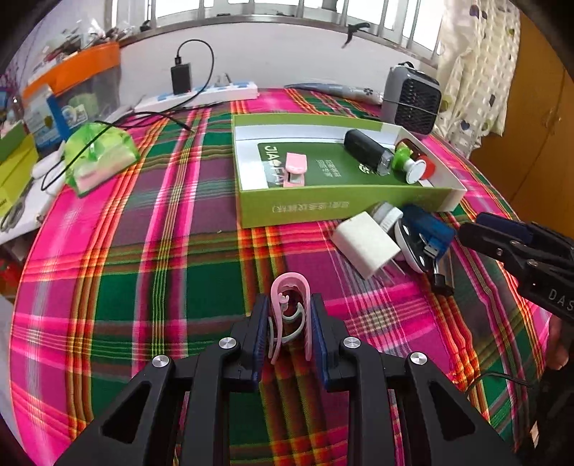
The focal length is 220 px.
### Let me know the depth of the white plug adapter near 366,245. (Unit: inches)
5.4 in

### What is the depth value of the green-and-white round cap near 407,166? (Unit: inches)
8.3 in

### nearer the camera? the plaid tablecloth near 143,279 or the shallow green cardboard box near 333,206
The plaid tablecloth

### Is the red-capped jar near 430,170 more than 20 in from where the picture was taken?
No

### Which lies at a shorter distance from the camera: the point at 113,245 or the pink U-shaped plastic clip near 288,315?
The pink U-shaped plastic clip near 288,315

### which is deeper the white round pot near 385,215 or the black cylinder near 366,150
The black cylinder

### Please report how much more distance separates the camera from the point at 201,138 than from the point at 282,212. (Unit: inches)
3.4 in

### How much distance separates the camera from the point at 157,214? (Unit: inches)
6.4 in

